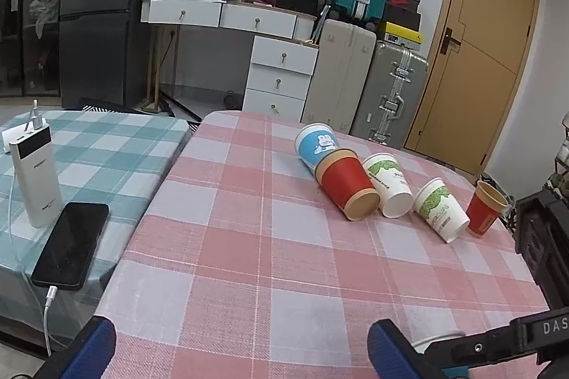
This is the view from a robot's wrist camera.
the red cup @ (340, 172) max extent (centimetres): 10.1
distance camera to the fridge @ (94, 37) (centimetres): 138.4
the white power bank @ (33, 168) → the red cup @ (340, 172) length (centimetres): 43.8
